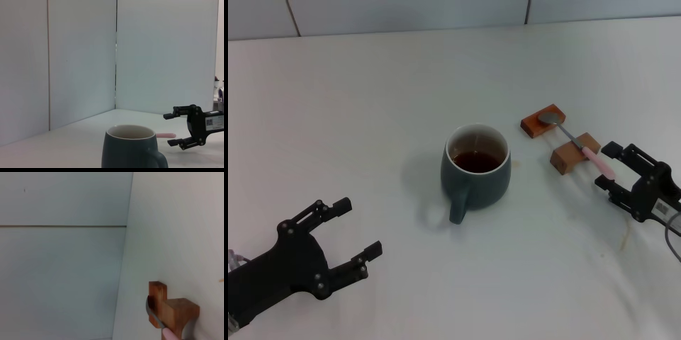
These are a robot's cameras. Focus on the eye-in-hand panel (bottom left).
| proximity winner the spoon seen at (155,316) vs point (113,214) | The spoon seen at (155,316) |
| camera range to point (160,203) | 0.315 m |
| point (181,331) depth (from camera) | 0.217 m |
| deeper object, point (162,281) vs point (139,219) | Point (139,219) |
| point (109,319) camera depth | 0.643 m |
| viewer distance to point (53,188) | 0.441 m |
